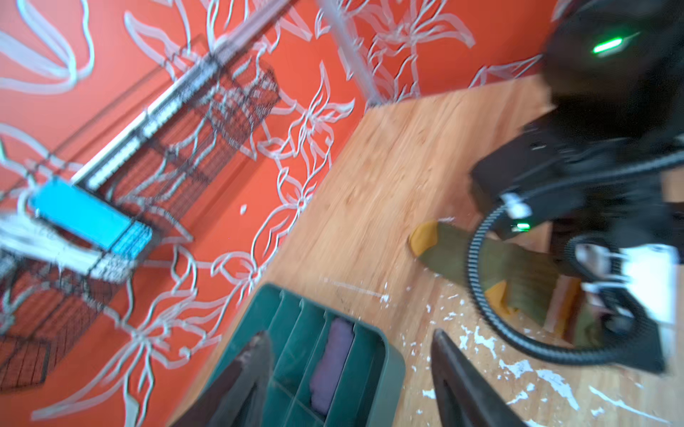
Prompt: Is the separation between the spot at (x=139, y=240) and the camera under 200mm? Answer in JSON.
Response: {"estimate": false}

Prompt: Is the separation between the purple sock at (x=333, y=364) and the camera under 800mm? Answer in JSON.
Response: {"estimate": true}

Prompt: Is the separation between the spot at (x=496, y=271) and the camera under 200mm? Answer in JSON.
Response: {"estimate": false}

